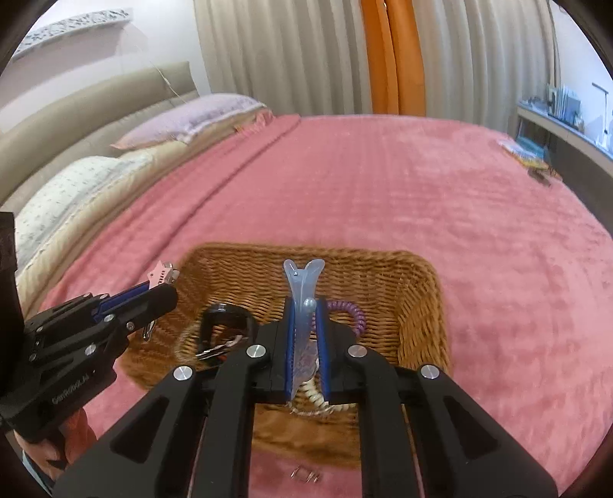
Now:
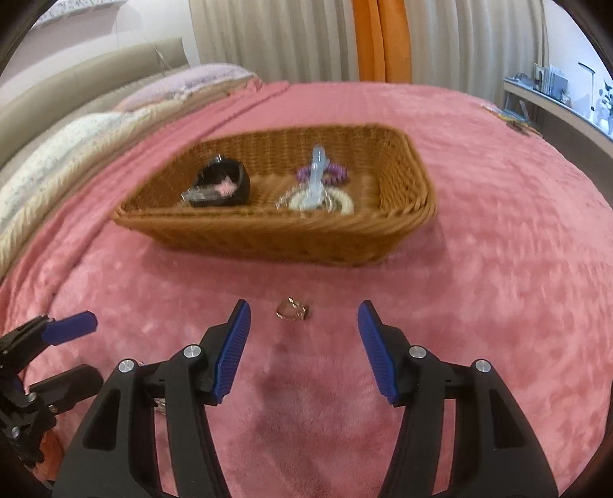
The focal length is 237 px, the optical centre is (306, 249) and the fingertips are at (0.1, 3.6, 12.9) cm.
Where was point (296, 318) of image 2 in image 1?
[307, 481]
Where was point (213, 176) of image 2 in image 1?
[218, 324]
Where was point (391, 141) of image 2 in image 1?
[416, 278]
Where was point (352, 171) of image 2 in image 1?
[372, 309]
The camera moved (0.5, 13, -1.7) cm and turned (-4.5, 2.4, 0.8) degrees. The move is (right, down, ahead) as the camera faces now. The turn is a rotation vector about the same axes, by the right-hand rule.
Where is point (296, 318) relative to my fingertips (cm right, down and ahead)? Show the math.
Same point in image 1: (307, 481)
Lens distortion: too large to triangulate
Estimated depth: about 15.0 cm
Right of the camera = (x - centre x) * depth / focal length = (296 - 306) * 15.0 / 237 = -0.6 cm
Down from the camera = (y - centre y) * depth / focal length = (318 - 249) * 15.0 / 237 = 4.4 cm
From the fingertips = (right, down, depth) - fingertips = (-0.6, 4.4, 15.0) - (0.1, 3.6, 12.9) = (-0.7, 0.8, 2.1) cm
Is that point where the fingertips would close? no
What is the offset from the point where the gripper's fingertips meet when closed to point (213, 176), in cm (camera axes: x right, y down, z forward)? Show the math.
Same point in image 1: (218, 324)
Lens distortion: too large to triangulate
Estimated depth: about 22.6 cm
Right of the camera: about -9.7 cm
Down from the camera: about -7.6 cm
From the fingertips = (right, down, depth) - fingertips = (-9.7, -7.6, 22.6) - (0.1, 3.6, 12.9) = (-9.8, -11.2, 9.7) cm
Is that point where the fingertips would close? no
